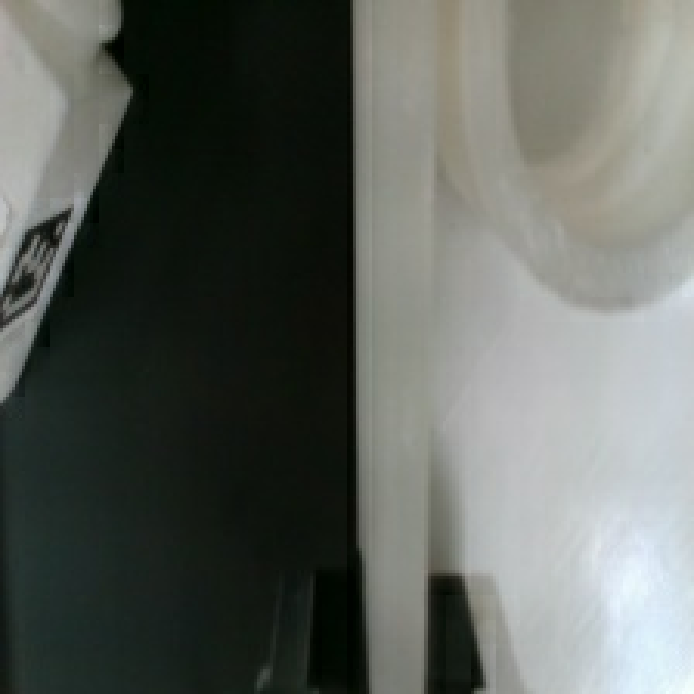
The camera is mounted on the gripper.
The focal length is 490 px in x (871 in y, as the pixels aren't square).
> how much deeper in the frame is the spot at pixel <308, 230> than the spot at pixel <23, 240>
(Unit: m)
0.023 m
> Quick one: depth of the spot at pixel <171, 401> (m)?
0.138 m
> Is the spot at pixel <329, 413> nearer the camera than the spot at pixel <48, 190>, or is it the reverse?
The spot at pixel <48, 190>
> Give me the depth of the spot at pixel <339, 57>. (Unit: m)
0.122 m
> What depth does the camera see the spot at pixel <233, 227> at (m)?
0.130 m
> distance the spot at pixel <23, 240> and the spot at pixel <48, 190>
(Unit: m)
0.008 m
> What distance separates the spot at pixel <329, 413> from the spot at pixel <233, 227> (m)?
0.039 m
